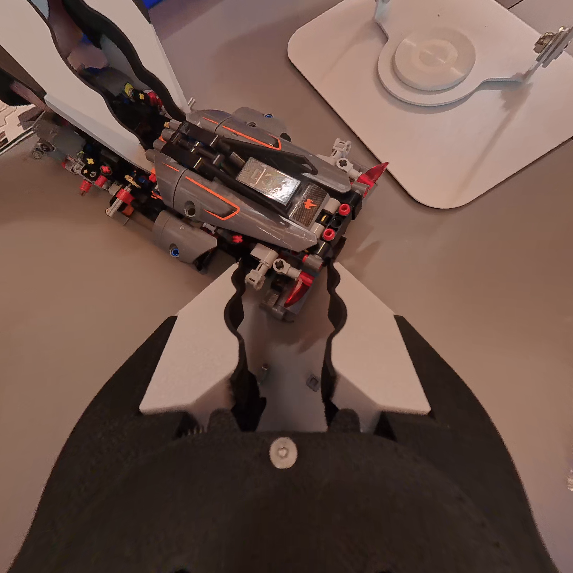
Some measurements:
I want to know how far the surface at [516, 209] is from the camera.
0.172 metres
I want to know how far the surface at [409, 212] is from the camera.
0.182 metres
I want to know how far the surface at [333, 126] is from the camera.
0.206 metres
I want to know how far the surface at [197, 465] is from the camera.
0.047 metres
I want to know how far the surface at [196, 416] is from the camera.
0.063 metres
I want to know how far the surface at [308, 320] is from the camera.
0.174 metres
